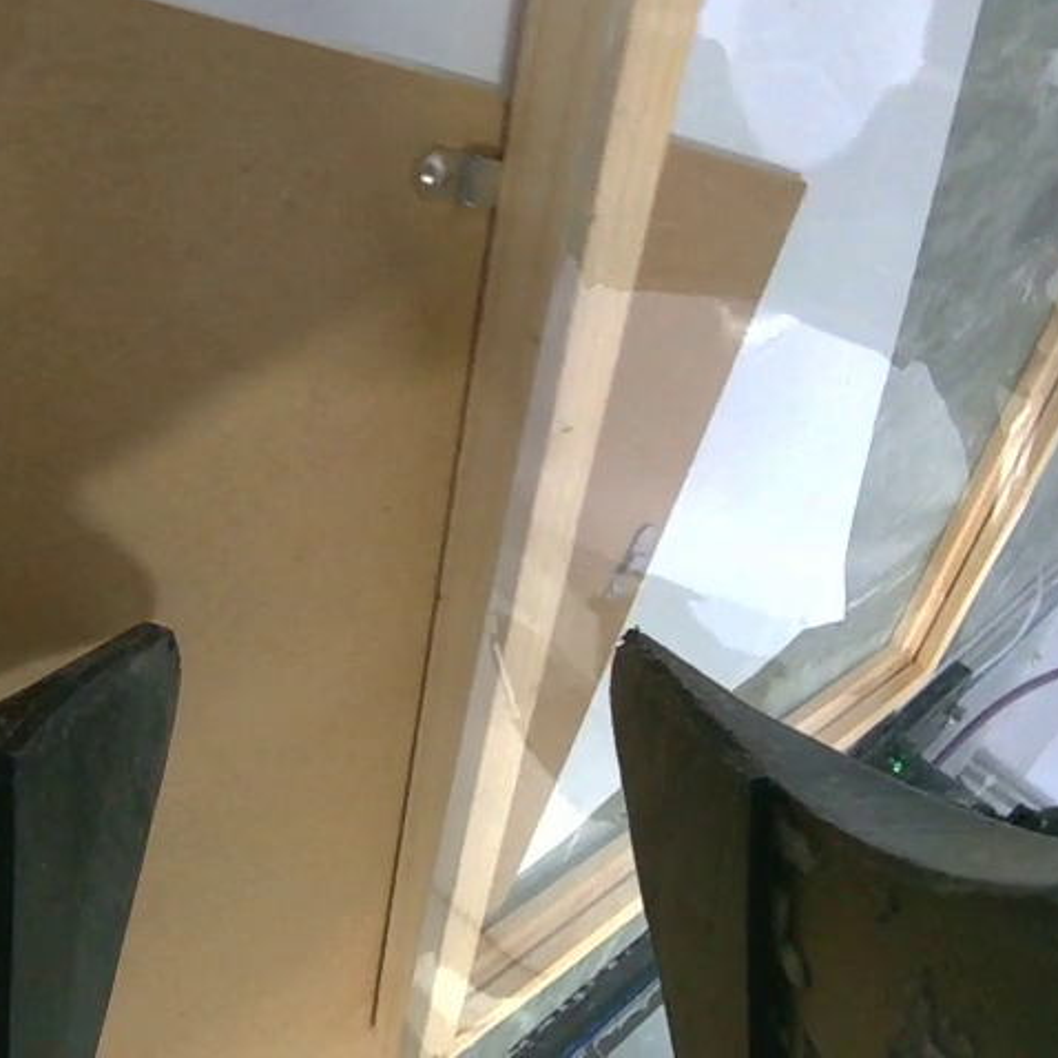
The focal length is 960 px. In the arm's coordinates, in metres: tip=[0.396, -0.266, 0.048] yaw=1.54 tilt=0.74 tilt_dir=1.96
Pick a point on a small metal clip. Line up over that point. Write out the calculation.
Small metal clip: pixel (461, 173)
Spot straight below the gripper: (278, 548)
Gap right in the picture ≈ 0.038 m
Gap up in the picture ≈ 0.059 m
Picture right, in the arm's axes = (cos(yaw), sin(yaw)) = (cos(1.54), sin(1.54)) = (0.031, 1.000)
Picture up, in the arm's axes = (-sin(yaw), cos(yaw)) = (-1.000, 0.031)
Move = gap right × picture right + gap up × picture up = 0.038 × (0.031, 1.000) + 0.059 × (-1.000, 0.031) = (-0.058, 0.040) m
Target = tip + move = (0.396, -0.266) + (-0.058, 0.040) = (0.338, -0.226) m
Length of the move = √((-0.058)² + 0.040²) = 0.070 m
Already lined up (within 0.02 m)? 0.070 ≥ 0.02, so no
